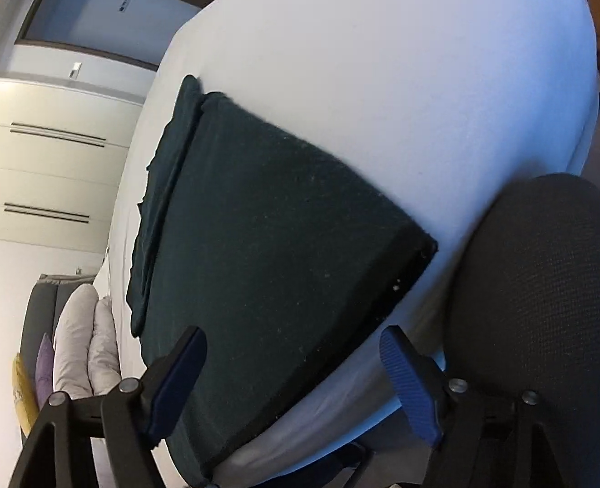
Between the spot at pixel (457, 388) and the spot at pixel (170, 310), the one that lies farther from the camera is the spot at pixel (170, 310).
Weighing the spot at pixel (247, 462) against the spot at pixel (92, 313) for camera distance, the nearer is the spot at pixel (247, 462).
The photo places the spot at pixel (187, 198) at a depth of 30.6 cm.
Of the spot at pixel (270, 263) and the spot at pixel (243, 133), the lower depth value goes to the spot at pixel (270, 263).
